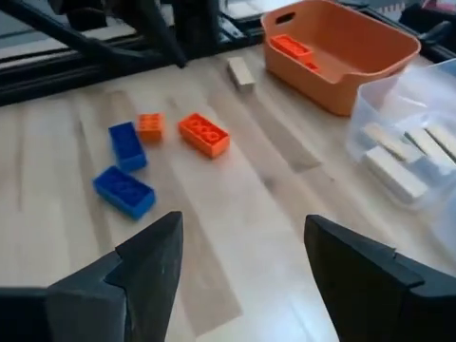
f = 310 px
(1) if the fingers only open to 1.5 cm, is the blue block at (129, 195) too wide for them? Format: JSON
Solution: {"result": true}
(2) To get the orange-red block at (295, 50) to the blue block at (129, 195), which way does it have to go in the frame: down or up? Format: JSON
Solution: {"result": "down"}
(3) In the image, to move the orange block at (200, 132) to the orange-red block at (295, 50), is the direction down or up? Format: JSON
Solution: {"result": "up"}
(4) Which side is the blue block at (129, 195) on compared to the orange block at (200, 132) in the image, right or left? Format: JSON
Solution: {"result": "left"}
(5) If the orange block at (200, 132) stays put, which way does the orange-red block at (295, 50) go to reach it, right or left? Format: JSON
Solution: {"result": "left"}
